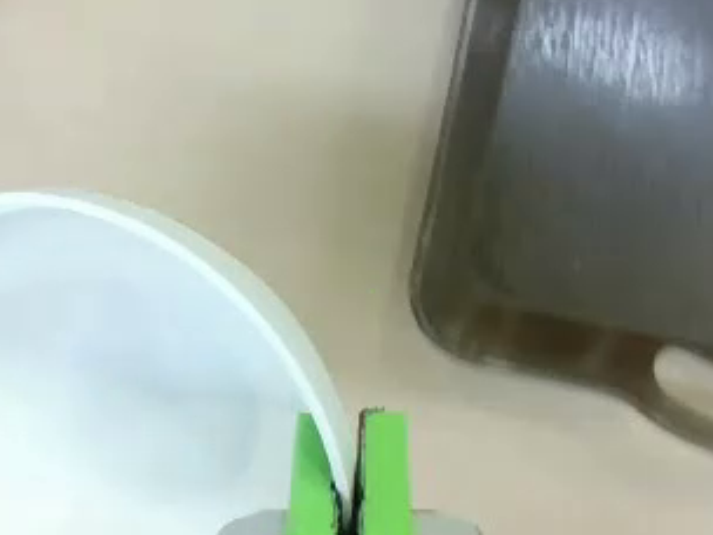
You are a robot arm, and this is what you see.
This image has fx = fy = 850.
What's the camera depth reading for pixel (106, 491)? 18.0 cm
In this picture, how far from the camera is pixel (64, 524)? 18.2 cm
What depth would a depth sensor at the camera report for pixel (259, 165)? 33.0 cm
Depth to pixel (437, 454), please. 36.1 cm
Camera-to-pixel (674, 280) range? 32.0 cm
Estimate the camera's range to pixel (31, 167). 34.3 cm
